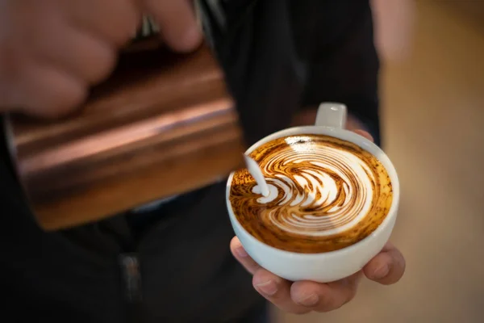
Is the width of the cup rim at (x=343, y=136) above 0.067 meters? yes
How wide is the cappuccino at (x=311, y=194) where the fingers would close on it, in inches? 3.7 inches
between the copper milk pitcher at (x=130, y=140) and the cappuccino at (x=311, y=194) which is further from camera the cappuccino
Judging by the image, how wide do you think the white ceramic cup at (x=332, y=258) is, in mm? 95 millimeters
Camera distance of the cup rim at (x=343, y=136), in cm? 42.9 centimeters
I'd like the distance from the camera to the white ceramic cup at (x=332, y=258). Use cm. 35.7 centimeters
